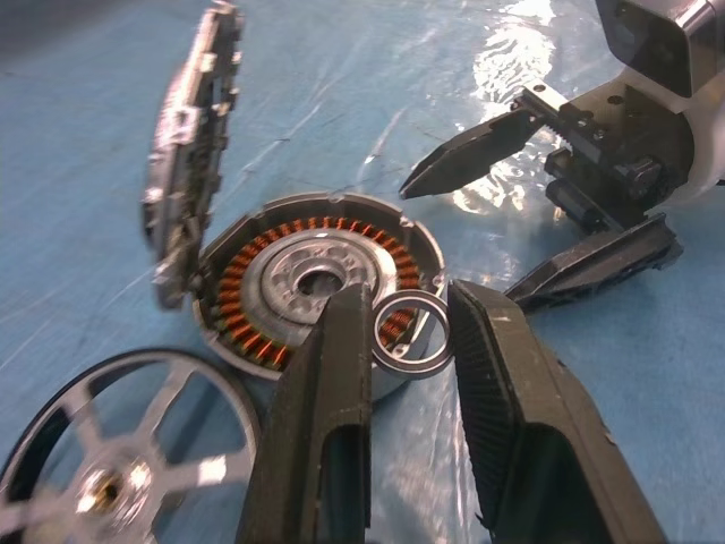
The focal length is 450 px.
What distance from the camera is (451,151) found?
0.719 ft

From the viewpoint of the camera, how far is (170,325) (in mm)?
190

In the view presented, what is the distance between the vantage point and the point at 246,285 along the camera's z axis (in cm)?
17.0

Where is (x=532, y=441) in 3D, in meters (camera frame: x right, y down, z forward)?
(0.024, 0.023, 0.061)

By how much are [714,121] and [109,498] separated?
0.237 meters

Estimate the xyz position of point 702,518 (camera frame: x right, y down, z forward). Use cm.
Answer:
(11.3, 8.1, 14.6)

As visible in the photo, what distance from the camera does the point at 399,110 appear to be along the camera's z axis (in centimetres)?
31.7

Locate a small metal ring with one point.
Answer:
(410, 331)

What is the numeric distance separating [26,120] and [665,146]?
0.381m

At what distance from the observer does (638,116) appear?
6.85 inches

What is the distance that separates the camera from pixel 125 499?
0.116 metres

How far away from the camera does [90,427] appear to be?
0.448ft

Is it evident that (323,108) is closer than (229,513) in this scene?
No

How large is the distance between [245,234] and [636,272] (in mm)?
161

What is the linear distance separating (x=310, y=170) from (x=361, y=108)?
0.081 meters

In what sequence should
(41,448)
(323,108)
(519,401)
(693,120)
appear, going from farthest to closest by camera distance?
(323,108) > (693,120) > (41,448) > (519,401)

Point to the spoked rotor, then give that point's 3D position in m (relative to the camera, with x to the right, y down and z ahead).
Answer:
(109, 453), at (-0.071, 0.051, 0.123)

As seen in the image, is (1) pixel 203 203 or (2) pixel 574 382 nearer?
(2) pixel 574 382

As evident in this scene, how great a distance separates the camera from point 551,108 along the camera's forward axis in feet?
0.664
